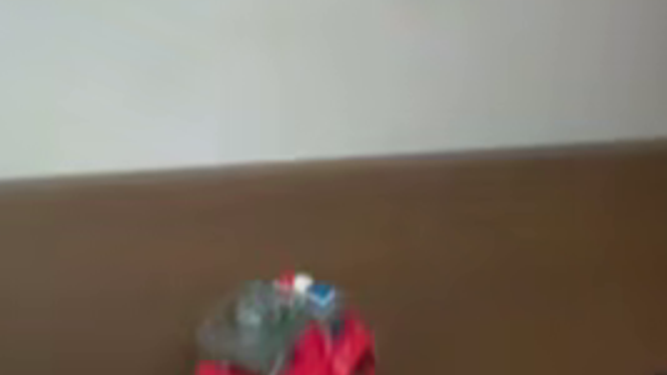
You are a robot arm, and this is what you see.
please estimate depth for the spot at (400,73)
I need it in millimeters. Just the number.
622
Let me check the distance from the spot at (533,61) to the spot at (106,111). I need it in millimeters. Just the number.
327
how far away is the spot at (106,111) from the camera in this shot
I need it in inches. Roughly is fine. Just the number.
25
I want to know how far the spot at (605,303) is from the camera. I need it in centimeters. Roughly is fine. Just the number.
50
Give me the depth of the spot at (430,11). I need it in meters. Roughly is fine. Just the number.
0.60
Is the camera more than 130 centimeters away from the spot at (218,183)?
No
